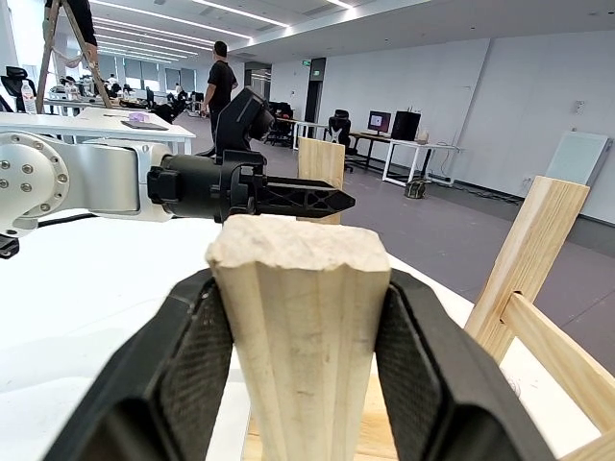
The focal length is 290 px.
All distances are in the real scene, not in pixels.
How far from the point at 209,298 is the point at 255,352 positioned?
26 millimetres

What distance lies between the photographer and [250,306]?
0.253ft

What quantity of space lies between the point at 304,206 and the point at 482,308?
0.561ft

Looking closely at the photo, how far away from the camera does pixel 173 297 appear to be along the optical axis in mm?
68

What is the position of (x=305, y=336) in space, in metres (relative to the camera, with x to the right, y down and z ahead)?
(0.000, 0.025, 0.082)

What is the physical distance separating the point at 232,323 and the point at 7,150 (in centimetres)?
21.8

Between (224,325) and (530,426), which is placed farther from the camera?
(224,325)

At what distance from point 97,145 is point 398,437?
0.239 metres

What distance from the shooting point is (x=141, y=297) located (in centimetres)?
37.3

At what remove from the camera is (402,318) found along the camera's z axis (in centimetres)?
6.7

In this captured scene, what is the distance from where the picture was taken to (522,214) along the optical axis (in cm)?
21.8

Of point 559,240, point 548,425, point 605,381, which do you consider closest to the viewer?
point 605,381

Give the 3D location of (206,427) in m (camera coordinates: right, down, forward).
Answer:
(-0.024, 0.043, 0.070)

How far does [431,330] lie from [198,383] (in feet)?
0.171

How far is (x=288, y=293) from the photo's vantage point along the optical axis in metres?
0.075

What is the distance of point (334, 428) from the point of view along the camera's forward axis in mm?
103

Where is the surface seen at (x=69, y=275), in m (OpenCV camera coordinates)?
(-0.321, 0.037, 0.395)

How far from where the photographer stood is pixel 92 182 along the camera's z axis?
203 mm

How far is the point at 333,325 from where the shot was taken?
0.262ft

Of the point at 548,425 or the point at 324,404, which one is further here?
the point at 548,425

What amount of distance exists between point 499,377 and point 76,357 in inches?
13.86

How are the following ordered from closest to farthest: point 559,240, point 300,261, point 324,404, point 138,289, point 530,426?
point 530,426 < point 300,261 < point 324,404 < point 559,240 < point 138,289

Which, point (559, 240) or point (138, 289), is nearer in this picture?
point (559, 240)
